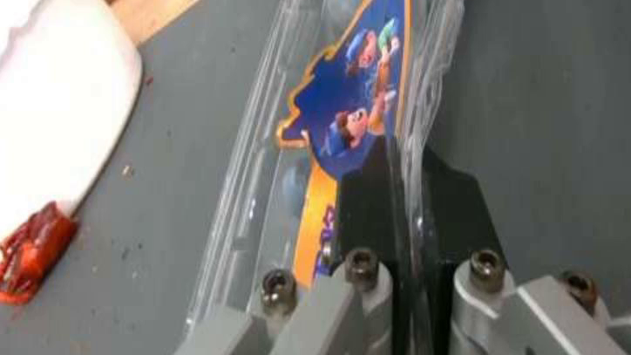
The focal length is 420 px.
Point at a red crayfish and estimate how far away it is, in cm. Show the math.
Pixel: (38, 242)
Edge pixels: (5, 238), (50, 268)
Span in the image = sqrt((50 - 5)**2 + (268 - 238)**2) = 54 px
Actual span ~ 3.5 cm
Depth = focal length * actual span / span in the image = 420 * 3.5 / 54 = 27.2 cm
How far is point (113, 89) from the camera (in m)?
0.333
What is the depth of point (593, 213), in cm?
12.3
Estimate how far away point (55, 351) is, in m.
0.244
